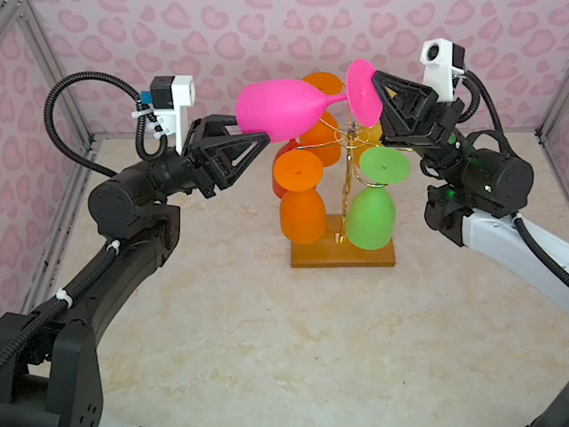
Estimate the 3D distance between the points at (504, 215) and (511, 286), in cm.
47.6
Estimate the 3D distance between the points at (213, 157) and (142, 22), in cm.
59.0
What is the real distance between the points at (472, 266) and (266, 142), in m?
0.620
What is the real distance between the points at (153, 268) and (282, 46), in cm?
63.2
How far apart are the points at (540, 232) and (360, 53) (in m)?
0.638
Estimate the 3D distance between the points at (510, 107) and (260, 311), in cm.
79.6
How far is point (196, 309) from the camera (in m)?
0.935
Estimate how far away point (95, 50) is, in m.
1.072
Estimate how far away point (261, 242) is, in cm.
103.2
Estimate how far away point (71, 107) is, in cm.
116.8
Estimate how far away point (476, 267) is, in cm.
99.2
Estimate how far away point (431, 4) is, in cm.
100.6
